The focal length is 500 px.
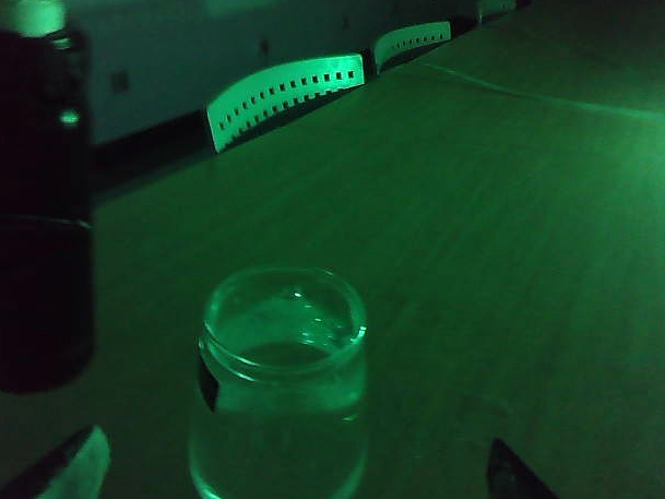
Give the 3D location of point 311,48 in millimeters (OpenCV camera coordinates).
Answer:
(-145, -1413, 3498)

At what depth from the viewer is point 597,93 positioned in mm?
1246

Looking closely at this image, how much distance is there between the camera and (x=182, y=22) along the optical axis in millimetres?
2565

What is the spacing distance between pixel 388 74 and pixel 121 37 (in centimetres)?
162.8

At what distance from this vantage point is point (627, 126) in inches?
41.71

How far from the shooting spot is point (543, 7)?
7.785 ft

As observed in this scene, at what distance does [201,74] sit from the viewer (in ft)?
9.145

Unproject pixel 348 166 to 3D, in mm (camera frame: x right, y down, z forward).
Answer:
(27, -136, 814)

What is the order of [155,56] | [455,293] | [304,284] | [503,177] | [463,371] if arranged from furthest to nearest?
[155,56] → [503,177] → [455,293] → [463,371] → [304,284]

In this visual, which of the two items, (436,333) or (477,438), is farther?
(436,333)

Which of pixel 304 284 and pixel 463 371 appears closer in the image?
pixel 304 284

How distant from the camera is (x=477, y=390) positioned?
447 millimetres

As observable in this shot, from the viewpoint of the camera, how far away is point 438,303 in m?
0.543

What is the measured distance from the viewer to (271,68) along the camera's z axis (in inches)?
39.46

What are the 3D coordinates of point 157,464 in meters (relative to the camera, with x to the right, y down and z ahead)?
(-0.129, 0.159, 0.372)

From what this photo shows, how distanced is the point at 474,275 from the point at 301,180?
30.7cm

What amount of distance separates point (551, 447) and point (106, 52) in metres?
2.473

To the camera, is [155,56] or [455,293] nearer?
[455,293]

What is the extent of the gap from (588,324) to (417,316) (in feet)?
0.601

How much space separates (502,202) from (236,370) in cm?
65.5

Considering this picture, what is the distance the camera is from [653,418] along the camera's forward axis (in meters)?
0.433

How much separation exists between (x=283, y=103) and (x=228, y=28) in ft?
6.872

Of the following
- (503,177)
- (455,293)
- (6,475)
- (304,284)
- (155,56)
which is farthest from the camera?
(155,56)
